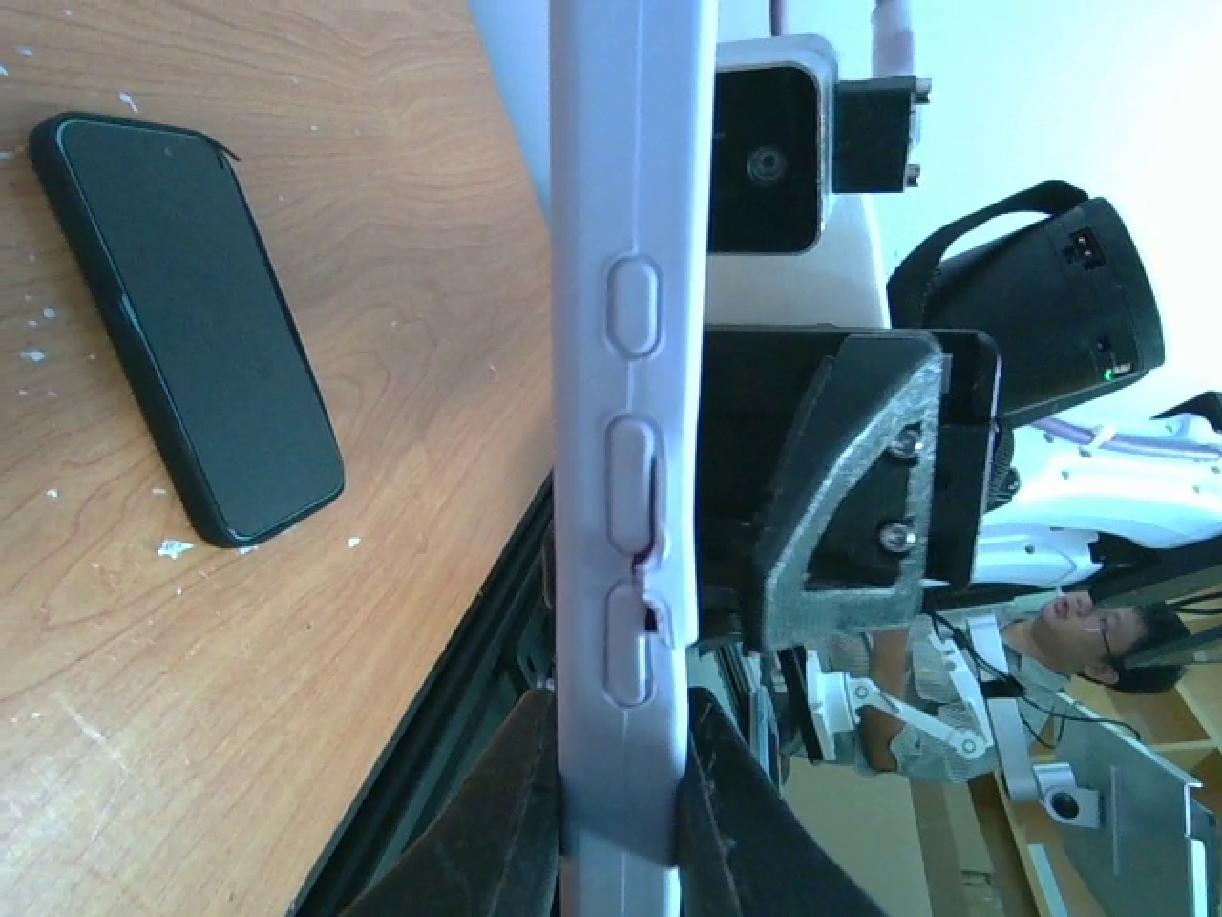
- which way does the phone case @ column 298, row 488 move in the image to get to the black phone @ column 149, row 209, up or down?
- up
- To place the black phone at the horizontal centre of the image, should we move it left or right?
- right
